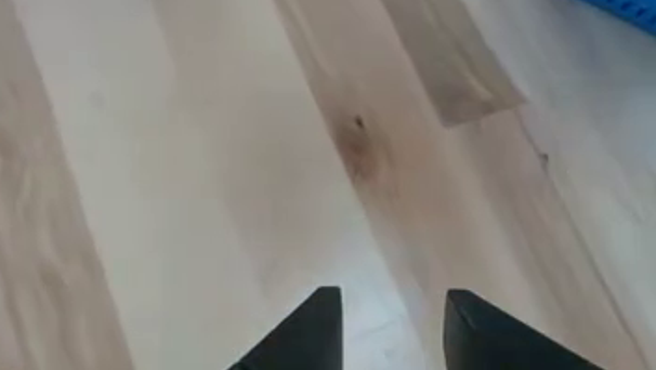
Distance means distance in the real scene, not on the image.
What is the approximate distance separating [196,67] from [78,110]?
0.137 ft

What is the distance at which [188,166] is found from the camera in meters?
0.202

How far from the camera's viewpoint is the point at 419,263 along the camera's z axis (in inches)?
8.06

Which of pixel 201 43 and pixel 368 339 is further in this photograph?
pixel 201 43

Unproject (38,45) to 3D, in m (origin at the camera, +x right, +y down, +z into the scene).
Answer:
(-0.098, -0.047, 0.208)

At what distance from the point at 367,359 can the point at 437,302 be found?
3.1 cm

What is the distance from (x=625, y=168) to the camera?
235mm

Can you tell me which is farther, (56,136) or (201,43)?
(201,43)

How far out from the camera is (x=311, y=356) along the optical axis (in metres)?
0.076

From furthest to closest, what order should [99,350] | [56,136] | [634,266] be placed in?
1. [634,266]
2. [56,136]
3. [99,350]

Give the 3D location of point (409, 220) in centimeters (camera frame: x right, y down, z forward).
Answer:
(2.9, 1.2, 21.0)

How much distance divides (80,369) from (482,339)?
0.134 metres

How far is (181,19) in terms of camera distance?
0.222 metres

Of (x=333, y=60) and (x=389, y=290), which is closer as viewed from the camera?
(x=389, y=290)

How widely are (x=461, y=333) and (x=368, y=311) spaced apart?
0.346ft

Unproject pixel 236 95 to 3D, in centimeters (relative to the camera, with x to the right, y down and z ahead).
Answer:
(-3.2, -3.1, 21.5)

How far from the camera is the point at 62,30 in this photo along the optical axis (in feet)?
0.695

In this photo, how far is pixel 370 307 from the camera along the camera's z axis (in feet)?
0.642

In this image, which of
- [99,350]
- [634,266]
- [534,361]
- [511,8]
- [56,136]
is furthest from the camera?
[511,8]

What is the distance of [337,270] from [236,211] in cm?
3.8

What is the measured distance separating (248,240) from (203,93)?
55mm

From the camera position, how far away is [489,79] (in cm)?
23.8

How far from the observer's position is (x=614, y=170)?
0.767 ft
